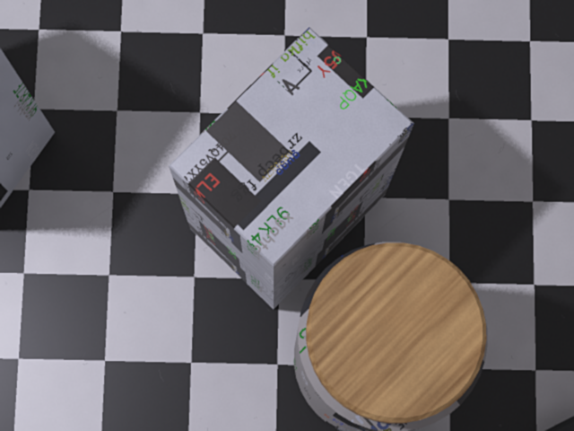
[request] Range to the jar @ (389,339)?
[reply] 57.2 cm or so.
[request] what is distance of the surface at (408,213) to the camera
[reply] That's 73.4 cm.
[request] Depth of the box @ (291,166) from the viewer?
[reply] Maybe 57.7 cm.
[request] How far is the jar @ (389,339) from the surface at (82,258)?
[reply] About 22.6 cm.
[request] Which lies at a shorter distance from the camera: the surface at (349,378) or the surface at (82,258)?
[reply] The surface at (349,378) is nearer the lens.
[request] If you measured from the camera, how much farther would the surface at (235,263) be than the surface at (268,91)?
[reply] 10.2 cm behind.
